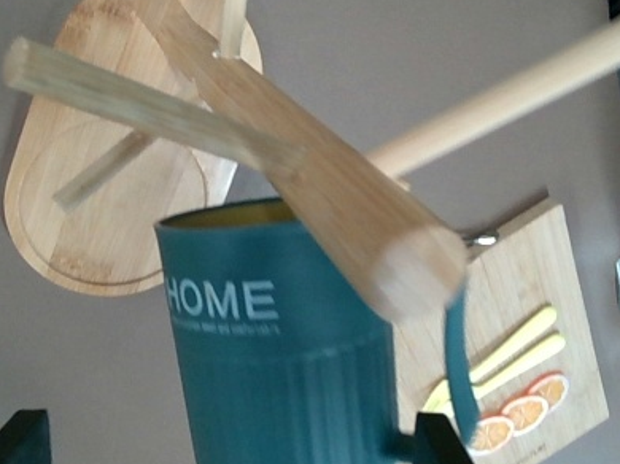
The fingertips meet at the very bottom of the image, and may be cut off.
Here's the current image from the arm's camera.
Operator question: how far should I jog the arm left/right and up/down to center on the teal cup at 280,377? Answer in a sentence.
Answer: Go 13 mm right and 12 mm up.
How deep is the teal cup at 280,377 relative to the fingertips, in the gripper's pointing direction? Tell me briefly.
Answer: Approx. 22 mm.
